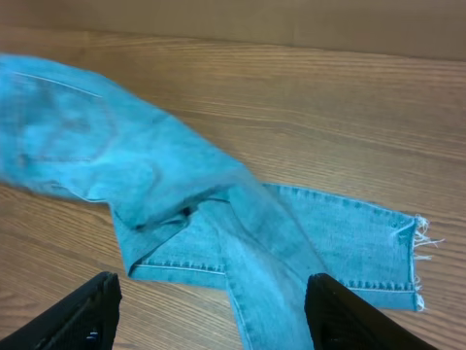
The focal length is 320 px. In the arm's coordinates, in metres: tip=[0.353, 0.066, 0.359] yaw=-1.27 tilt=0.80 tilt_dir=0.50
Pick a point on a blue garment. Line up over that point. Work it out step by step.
Blue garment: pixel (152, 173)
Where the gripper would land: (265, 289)
Error right in the picture ≈ -0.152 m
Error up in the picture ≈ 0.159 m
Picture right, in the arm's axes = (cos(yaw), sin(yaw)) = (cos(-1.27), sin(-1.27)) = (0.296, -0.955)
Picture up, in the arm's axes = (-sin(yaw), cos(yaw)) = (0.955, 0.296)
Move = error right × picture right + error up × picture up = -0.152 × (0.296, -0.955) + 0.159 × (0.955, 0.296) = (0.107, 0.192) m
New position = tip + move = (0.353, 0.066) + (0.107, 0.192) = (0.460, 0.258) m
Distance to move = √(0.107² + 0.192²) = 0.220 m
Lined up before the move (within 0.02 m)? 0.220 ≥ 0.02, so no
